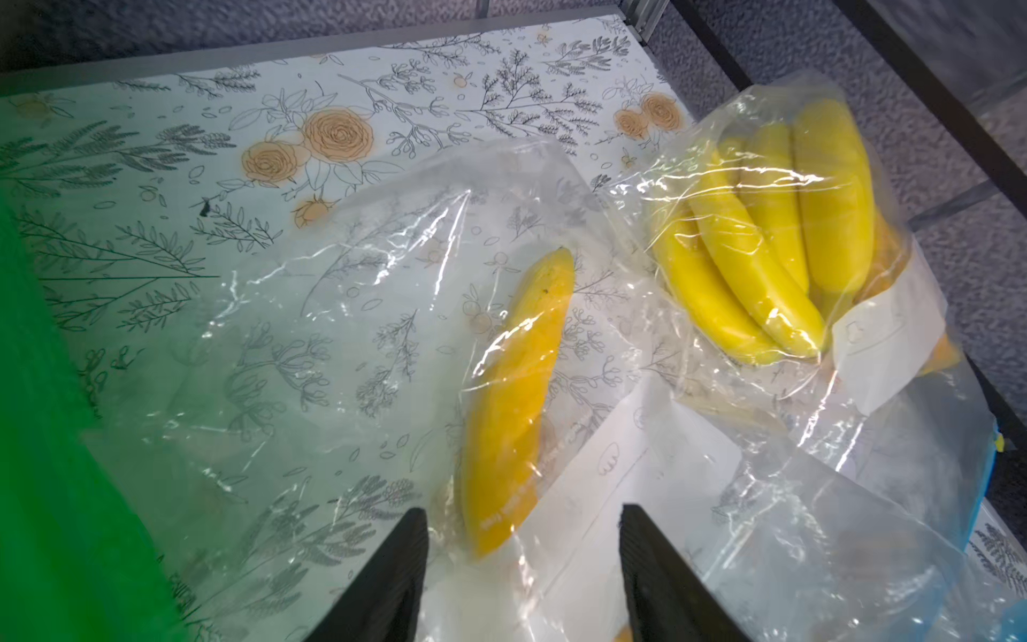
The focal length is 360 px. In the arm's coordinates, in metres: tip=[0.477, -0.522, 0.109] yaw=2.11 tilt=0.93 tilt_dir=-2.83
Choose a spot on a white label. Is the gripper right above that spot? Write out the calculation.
White label: pixel (889, 330)
Spot straight below the gripper: (471, 510)
Gap right in the image ≈ 0.217 m
Gap up in the image ≈ 0.081 m
Image right, in the arm's axes = (cos(yaw), sin(yaw)) = (cos(2.11), sin(2.11)) = (-0.513, 0.858)
Image up, in the arm's axes = (-sin(yaw), cos(yaw)) = (-0.858, -0.513)
Move = gap right × image right + gap up × image up = 0.217 × (-0.513, 0.858) + 0.081 × (-0.858, -0.513) = (-0.181, 0.145) m
New position = tip + move = (0.477, -0.522) + (-0.181, 0.145) = (0.296, -0.377) m
Length of the move = √((-0.181)² + 0.145²) = 0.232 m
Lined up (within 0.02 m)? 0.232 ≥ 0.02, so no
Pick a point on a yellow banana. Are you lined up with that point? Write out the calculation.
Yellow banana: pixel (697, 286)
Spot straight below the gripper: (471, 510)
Gap right in the image ≈ 0.128 m
Gap up in the image ≈ 0.113 m
Image right, in the arm's axes = (cos(yaw), sin(yaw)) = (cos(2.11), sin(2.11)) = (-0.513, 0.858)
Image up, in the arm's axes = (-sin(yaw), cos(yaw)) = (-0.858, -0.513)
Move = gap right × image right + gap up × image up = 0.128 × (-0.513, 0.858) + 0.113 × (-0.858, -0.513) = (-0.163, 0.052) m
New position = tip + move = (0.477, -0.522) + (-0.163, 0.052) = (0.314, -0.470) m
Length of the move = √((-0.163)² + 0.052²) = 0.171 m
Lined up (within 0.02 m)? 0.171 ≥ 0.02, so no
